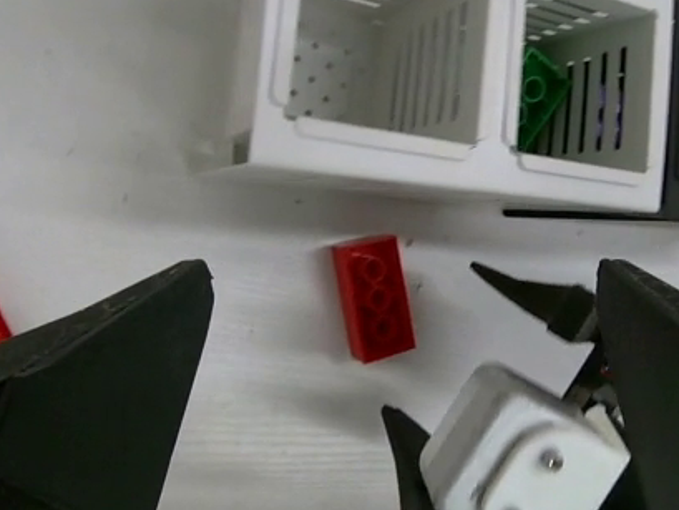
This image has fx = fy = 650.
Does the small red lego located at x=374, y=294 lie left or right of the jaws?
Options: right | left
left
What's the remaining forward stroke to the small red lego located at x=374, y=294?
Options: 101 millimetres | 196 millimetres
101 millimetres
